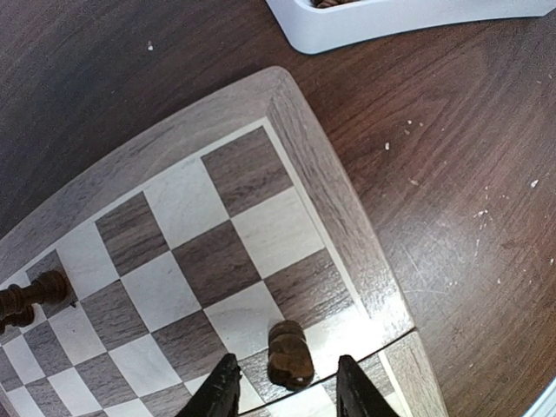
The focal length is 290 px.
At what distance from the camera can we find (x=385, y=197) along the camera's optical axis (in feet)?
0.499

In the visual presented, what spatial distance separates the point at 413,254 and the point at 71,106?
0.227 metres

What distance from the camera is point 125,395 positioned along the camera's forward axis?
0.121m

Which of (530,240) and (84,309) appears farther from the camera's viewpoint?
(530,240)

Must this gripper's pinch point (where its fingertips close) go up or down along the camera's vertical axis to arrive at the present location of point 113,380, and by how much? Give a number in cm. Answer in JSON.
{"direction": "down", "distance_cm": 3.4}

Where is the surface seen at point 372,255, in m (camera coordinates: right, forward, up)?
(0.038, 0.126, -0.017)

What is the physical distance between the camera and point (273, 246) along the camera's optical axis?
124mm

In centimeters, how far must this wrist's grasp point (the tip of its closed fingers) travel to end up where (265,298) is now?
3.7

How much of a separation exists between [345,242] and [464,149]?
0.103 m

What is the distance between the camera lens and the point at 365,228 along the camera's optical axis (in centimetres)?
12.6

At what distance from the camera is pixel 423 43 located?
0.152 metres

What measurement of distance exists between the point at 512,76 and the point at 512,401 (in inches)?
10.34

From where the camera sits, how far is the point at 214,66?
0.479 ft

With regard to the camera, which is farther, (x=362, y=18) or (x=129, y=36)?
(x=129, y=36)

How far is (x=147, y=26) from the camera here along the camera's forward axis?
5.63 inches

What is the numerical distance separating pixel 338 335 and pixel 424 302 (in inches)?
2.52

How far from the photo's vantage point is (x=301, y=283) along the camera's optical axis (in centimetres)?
12.5

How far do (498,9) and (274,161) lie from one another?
0.681 ft

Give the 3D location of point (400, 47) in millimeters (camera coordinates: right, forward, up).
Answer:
(71, 152, 105)

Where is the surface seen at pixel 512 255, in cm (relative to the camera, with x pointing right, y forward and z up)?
(15.5, 15.8, -2.7)

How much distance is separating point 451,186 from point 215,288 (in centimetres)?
14.2

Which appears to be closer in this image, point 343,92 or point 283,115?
point 283,115

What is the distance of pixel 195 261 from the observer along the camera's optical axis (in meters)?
0.123

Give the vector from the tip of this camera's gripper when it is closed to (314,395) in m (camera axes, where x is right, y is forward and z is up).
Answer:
(0.013, 0.033, -0.035)

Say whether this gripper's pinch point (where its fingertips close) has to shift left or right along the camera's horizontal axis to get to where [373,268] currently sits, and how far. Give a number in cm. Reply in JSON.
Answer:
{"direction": "right", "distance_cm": 3.8}
